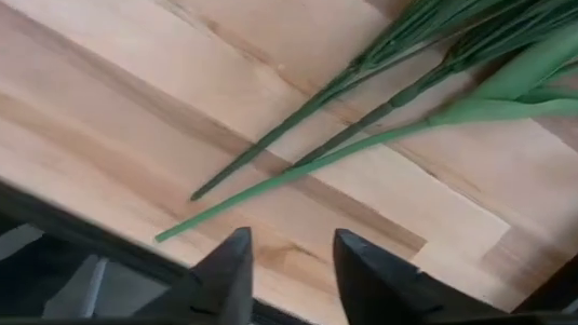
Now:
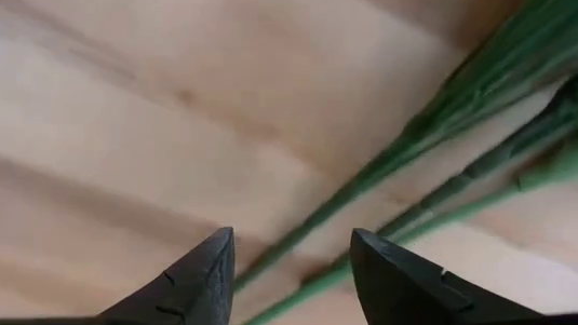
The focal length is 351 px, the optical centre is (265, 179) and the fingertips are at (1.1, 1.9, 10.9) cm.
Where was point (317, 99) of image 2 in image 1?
[295, 38]
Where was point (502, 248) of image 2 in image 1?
[419, 173]
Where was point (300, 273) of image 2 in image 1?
[269, 169]
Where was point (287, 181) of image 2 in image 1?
[270, 96]
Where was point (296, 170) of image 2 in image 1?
[276, 86]
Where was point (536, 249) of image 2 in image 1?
[442, 177]
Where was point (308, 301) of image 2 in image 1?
[269, 193]
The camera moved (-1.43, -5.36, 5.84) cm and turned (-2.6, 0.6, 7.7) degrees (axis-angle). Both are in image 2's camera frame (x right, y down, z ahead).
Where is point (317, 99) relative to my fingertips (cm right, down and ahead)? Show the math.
In image 1: (295, 38)
Lens distortion: small
Without the rotation = (295, 38) rotated by (2.6, -0.6, -7.7) degrees = (271, 17)
Shift in y = 17 - 99 = -82 px
Pixels from centre = 17 - 179 = -162 px
Depth = (focal length * move down - pixels from centre * move ahead) / shift = (351 * (-5.36) - (-162) * 5.84) / (-82) = (-1881.36 - (-946.08)) / (-82) = -935.28 / (-82) = 11.4 cm
Right of the camera = (x - centre x) * depth / focal length = (317 - 265) * 11.4 / 351 = 1.7 cm
Down from the camera = (y - centre y) * depth / focal length = (99 - 179) * 11.4 / 351 = -2.6 cm
Offset = (right, down, depth) - fingertips = (1.7, -2.6, 11.4) - (1.1, 1.9, 10.9) = (0.6, -4.5, 0.5) cm
Between the fingers? no
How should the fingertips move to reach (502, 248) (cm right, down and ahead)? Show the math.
In image 1: (419, 173)
Lens distortion: small
Without the rotation = (419, 173) rotated by (2.6, -0.6, -7.7) degrees = (412, 137)
Shift in y = 137 - 248 = -111 px
Pixels from centre = 137 - 179 = -42 px
Depth = (focal length * move down - pixels from centre * move ahead) / shift = (351 * (-5.36) - (-42) * 5.84) / (-111) = (-1881.36 - (-245.28)) / (-111) = -1636.08 / (-111) = 14.7 cm
Right of the camera = (x - centre x) * depth / focal length = (502 - 265) * 14.7 / 351 = 9.9 cm
Down from the camera = (y - centre y) * depth / focal length = (248 - 179) * 14.7 / 351 = 2.9 cm
Offset = (right, down, depth) - fingertips = (9.9, 2.9, 14.7) - (1.1, 1.9, 10.9) = (8.8, 1.0, 3.8) cm
Between the fingers? no
